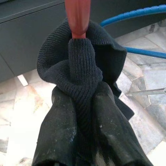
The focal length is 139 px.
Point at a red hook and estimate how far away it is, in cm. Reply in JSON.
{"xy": [77, 15], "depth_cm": 6.1}
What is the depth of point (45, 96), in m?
0.928
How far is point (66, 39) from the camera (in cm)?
8.7
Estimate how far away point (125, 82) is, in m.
0.920
